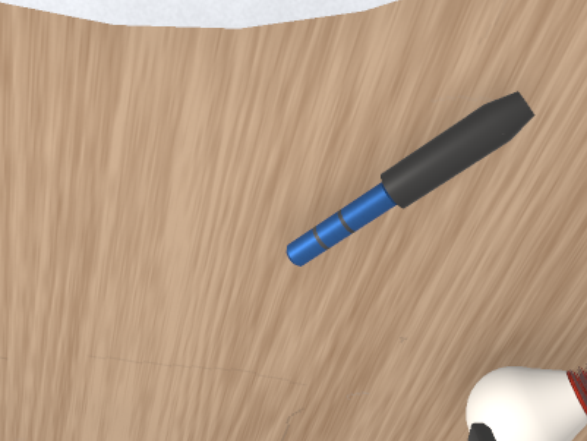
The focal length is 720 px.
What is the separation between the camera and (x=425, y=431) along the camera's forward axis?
22.7 centimetres

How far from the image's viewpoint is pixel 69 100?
0.511 ft

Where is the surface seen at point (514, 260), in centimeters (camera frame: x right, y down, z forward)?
(5.6, 1.0, 18.6)

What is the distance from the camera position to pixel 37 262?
0.183 meters

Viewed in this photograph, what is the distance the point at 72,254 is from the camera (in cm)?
18.1

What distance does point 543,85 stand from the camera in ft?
0.517

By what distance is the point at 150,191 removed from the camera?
0.171m

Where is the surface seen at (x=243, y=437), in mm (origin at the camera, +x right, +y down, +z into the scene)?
(-16, 69, 227)

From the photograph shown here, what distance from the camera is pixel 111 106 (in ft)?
0.515

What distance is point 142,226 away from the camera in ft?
0.580

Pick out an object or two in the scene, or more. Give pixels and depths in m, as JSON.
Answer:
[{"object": "plug", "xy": [420, 173], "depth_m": 0.159}, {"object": "bulb", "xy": [545, 408], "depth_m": 0.189}]
